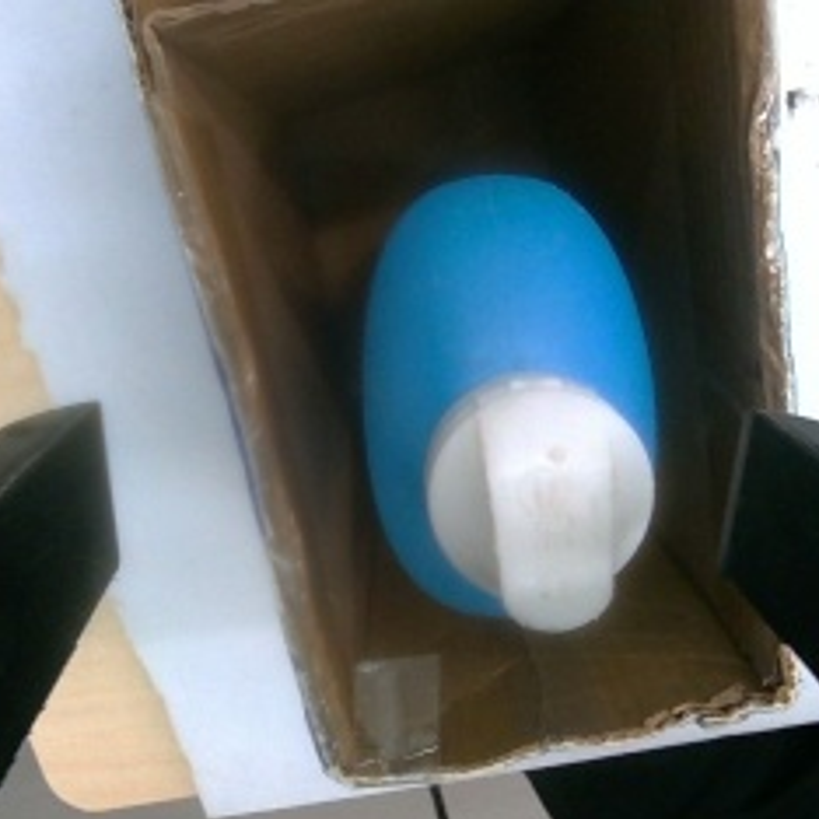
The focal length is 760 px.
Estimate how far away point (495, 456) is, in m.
0.105
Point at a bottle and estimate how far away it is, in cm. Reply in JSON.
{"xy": [509, 411], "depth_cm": 10.8}
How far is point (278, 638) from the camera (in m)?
0.339
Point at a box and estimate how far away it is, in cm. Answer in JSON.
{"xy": [411, 120], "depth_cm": 27.4}
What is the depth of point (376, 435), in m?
0.137
